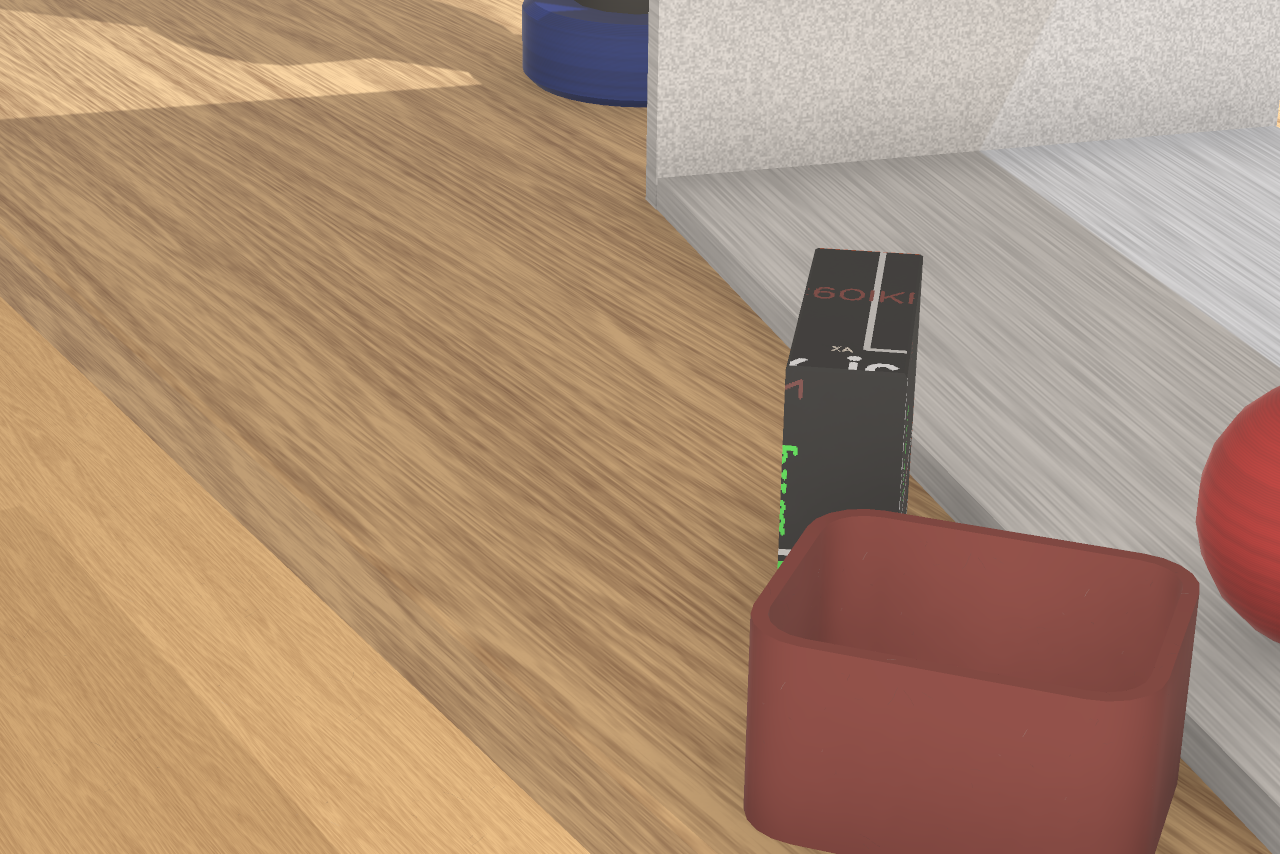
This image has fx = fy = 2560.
**Question:** Give me the depth of pixel 574,53. Measure in cm. A rough figure will do.
**Answer:** approximately 106 cm

**Question:** I want the depth gap: how far behind the tray located at 959,729 is pixel 747,147 (cm)? A rough figure will do.
**Answer:** approximately 41 cm

**Question:** need distance pixel 747,147 to the tray located at 959,729
Measure in cm. A rough figure will do.
**Answer:** approximately 45 cm

**Question:** I need to know: is pixel 697,504 nearer the camera than pixel 819,758 is?
**Answer:** no

**Question:** Give me the range from the camera to the box located at 850,389. Measure in cm. A rough figure will do.
**Answer:** approximately 61 cm

**Question:** how much farther is pixel 1152,15 compared to pixel 988,775
Measure in cm. A rough figure will do.
**Answer:** approximately 44 cm

